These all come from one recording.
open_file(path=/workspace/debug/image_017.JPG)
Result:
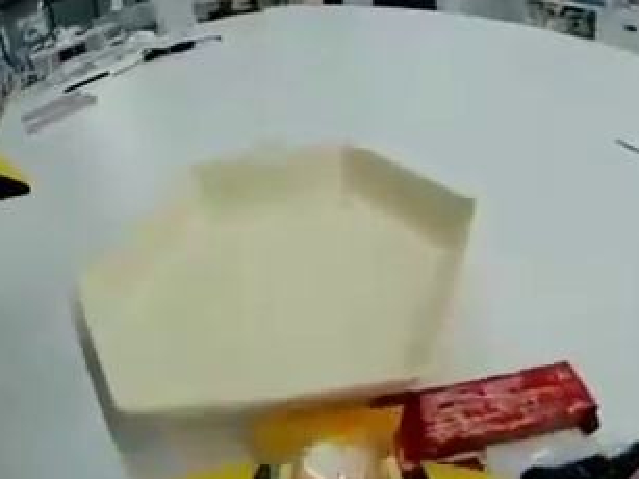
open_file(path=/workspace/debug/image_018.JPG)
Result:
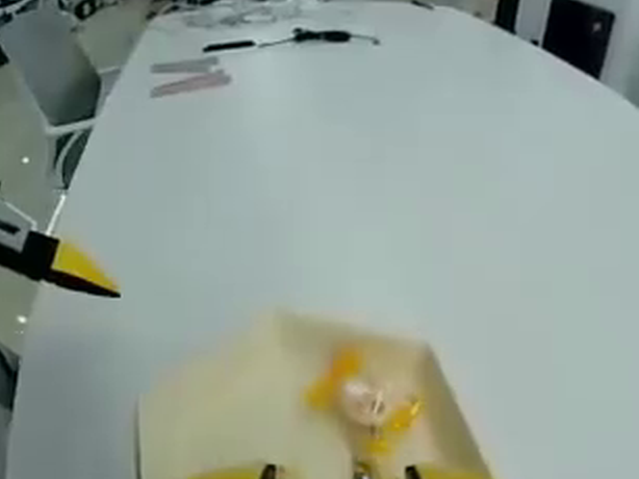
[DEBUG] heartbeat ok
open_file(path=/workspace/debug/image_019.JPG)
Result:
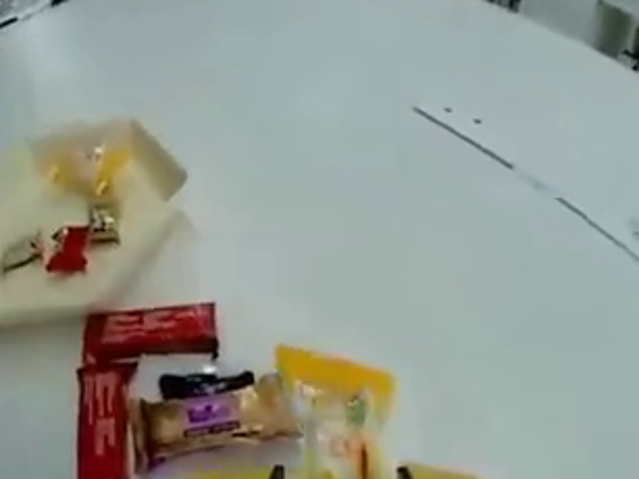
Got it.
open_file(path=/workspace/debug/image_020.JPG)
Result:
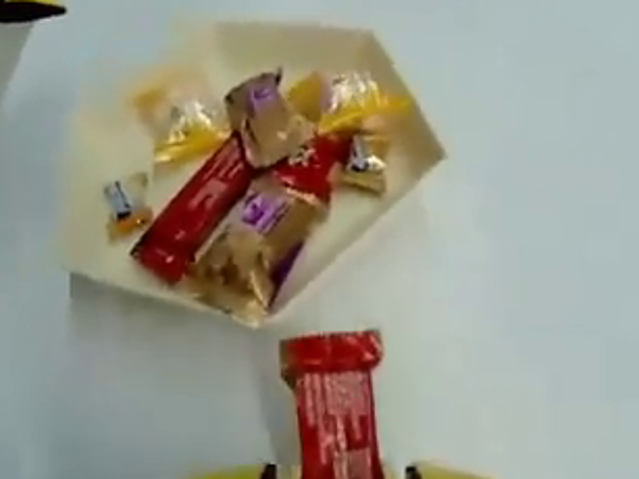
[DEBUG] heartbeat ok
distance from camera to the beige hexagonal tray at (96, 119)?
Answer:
0.249 meters
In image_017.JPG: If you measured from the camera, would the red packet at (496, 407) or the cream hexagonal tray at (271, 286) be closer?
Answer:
the red packet
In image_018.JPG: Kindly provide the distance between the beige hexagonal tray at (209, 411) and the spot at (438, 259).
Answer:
0.248 meters
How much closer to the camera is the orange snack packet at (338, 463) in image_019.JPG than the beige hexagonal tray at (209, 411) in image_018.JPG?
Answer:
0.155 meters
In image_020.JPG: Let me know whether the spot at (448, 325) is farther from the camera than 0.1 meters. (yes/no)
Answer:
yes
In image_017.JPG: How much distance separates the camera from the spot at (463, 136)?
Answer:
0.375 meters
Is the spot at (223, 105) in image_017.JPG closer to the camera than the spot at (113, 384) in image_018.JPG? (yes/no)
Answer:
no
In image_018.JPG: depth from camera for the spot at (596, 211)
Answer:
0.479 meters
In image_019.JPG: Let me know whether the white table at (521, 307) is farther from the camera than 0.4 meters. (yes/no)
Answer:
no
